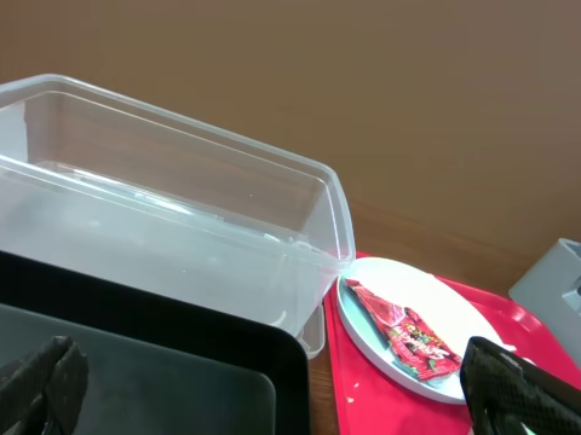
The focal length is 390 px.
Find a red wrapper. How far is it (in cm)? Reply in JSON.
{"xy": [431, 361], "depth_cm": 33.0}
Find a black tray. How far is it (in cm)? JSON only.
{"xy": [199, 372], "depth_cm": 28.1}
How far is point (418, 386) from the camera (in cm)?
32.0
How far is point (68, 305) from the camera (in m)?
0.276
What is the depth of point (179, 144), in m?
0.420
